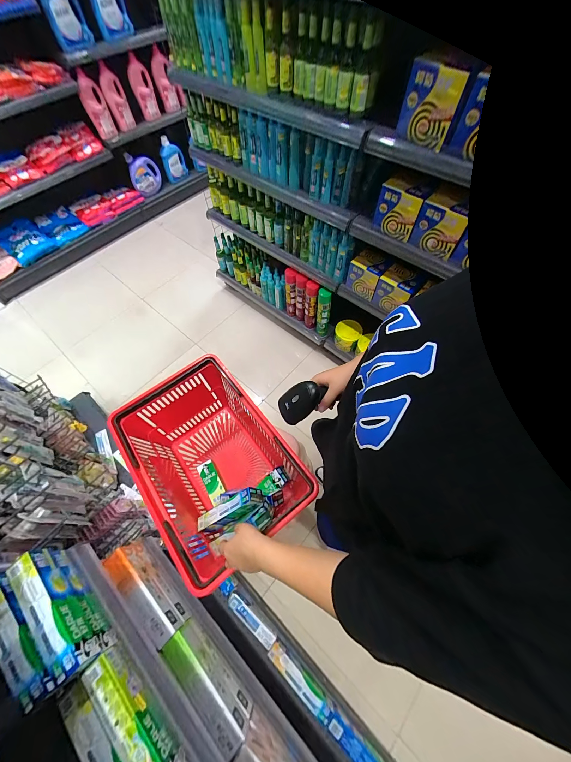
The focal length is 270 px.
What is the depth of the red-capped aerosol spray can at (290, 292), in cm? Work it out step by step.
Edges: (290, 268), (290, 316)
Actual size ≈ 25.6 cm
Apparent size = 316 − 268 = 48 px
Depth = focal length × actual size ÷ apparent size = 270 × 25.6 ÷ 48 = 144.0 cm
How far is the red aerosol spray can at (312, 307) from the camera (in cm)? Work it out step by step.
Edges: (312, 280), (309, 328)
Actual size ≈ 24.7 cm
Apparent size = √((312 − 309)² + (328 − 280)²) = 48 px
Depth = focal length × actual size ÷ apparent size = 270 × 24.7 ÷ 48 = 138.9 cm
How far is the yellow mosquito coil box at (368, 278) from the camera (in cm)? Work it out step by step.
Edges: (377, 251), (353, 293)
Actual size ≈ 19.7 cm
Apparent size = √((377 − 353)² + (293 − 251)²) = 48 px
Depth = focal length × actual size ÷ apparent size = 270 × 19.7 ÷ 48 = 110.8 cm
